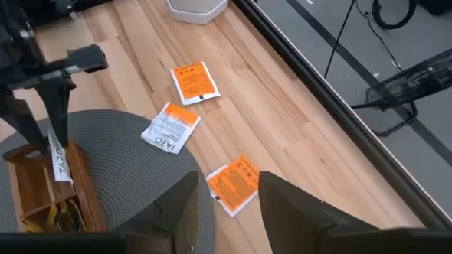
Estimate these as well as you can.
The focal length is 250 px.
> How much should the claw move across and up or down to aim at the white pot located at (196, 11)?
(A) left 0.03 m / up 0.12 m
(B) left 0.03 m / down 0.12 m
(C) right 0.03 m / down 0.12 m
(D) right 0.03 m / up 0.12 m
A
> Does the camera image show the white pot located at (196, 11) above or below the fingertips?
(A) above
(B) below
A
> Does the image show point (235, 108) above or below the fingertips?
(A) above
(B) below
A
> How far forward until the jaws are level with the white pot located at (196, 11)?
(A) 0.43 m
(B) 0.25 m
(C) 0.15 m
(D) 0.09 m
A
